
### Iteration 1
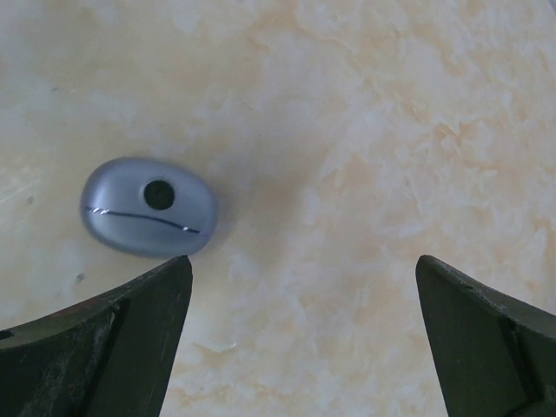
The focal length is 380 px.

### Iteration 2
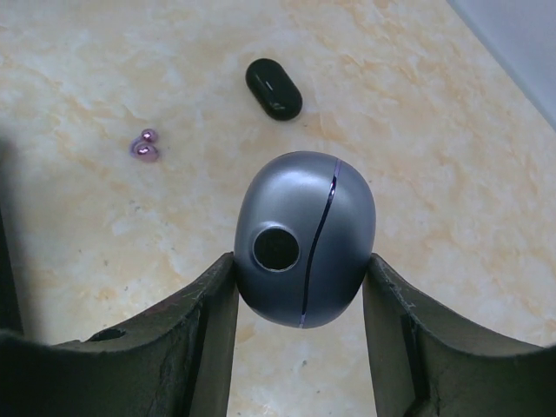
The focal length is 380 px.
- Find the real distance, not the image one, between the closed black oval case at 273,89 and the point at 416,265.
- around 22 centimetres
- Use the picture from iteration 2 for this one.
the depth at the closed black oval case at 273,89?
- around 36 centimetres
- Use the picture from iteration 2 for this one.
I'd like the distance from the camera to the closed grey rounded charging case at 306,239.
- around 12 centimetres
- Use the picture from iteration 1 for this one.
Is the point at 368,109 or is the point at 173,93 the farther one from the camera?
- the point at 368,109
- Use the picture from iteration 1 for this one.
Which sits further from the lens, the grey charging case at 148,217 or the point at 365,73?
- the point at 365,73
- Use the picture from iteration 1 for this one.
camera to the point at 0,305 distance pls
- around 19 centimetres
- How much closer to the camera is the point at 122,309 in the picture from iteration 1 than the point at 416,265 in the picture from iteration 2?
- 26 centimetres
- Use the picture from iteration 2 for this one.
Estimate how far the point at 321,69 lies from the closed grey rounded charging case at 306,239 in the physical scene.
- around 32 centimetres
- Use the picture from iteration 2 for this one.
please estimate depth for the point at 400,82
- around 41 centimetres
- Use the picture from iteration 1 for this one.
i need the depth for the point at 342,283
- around 26 centimetres
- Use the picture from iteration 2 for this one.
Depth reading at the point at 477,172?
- around 39 centimetres
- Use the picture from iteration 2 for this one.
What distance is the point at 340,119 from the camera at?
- around 38 centimetres
